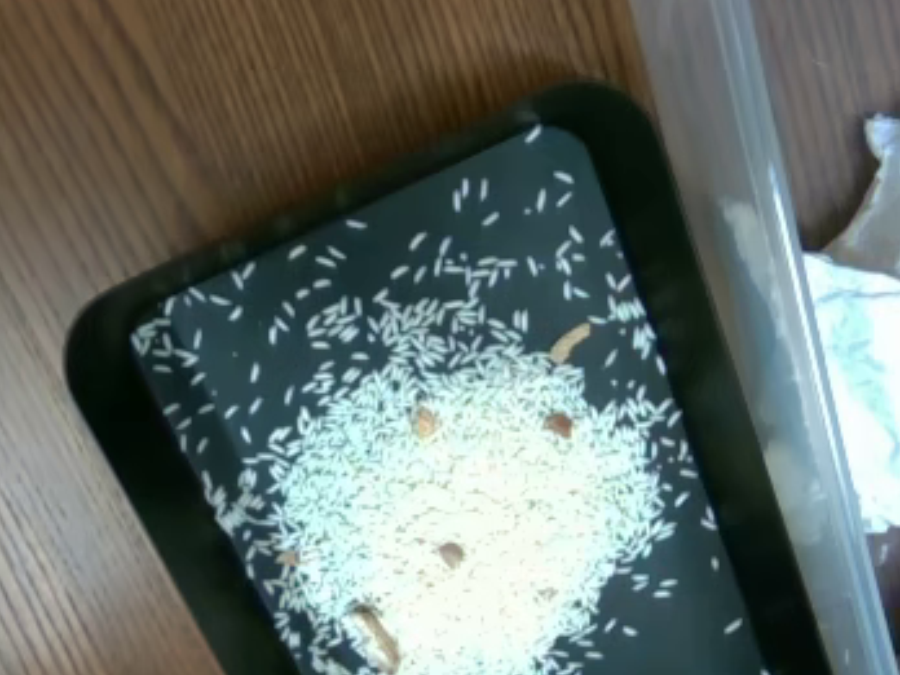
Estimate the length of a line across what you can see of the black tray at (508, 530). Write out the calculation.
Physical span ≈ 20.8 cm
Endpoints: (223, 661), (747, 421)
Span in the image = √((747 − 223)² + (661 − 421)²) = 576 px
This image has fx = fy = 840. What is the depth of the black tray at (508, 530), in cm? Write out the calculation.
Distance from the camera = focal length × physical span / span in the image = 840 × 20.8 / 576 = 30.3 cm
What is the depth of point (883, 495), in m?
0.26
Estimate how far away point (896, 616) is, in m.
0.30
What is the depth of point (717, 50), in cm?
18.4
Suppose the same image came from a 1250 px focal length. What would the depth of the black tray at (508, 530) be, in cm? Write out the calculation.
Distance from the camera = focal length × physical span / span in the image = 1250 × 20.8 / 576 = 45.1 cm
